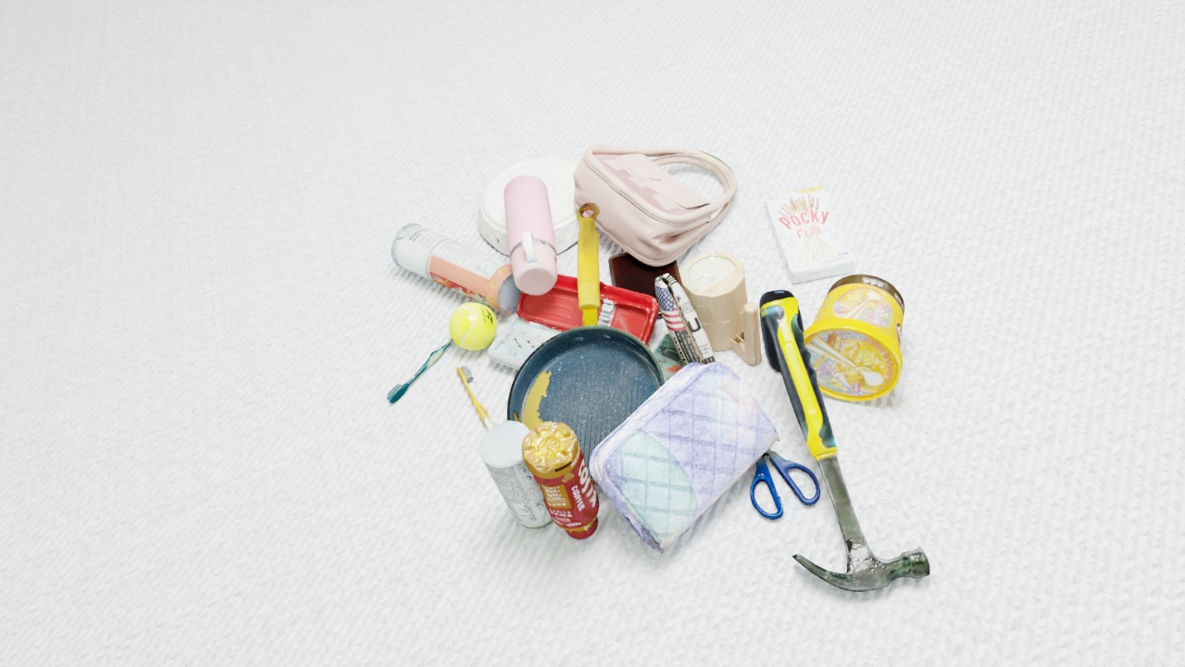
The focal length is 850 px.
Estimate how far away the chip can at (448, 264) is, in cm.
122.9
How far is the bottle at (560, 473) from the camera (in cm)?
90.5
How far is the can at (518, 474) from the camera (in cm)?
94.0
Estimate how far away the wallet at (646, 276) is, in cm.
117.8
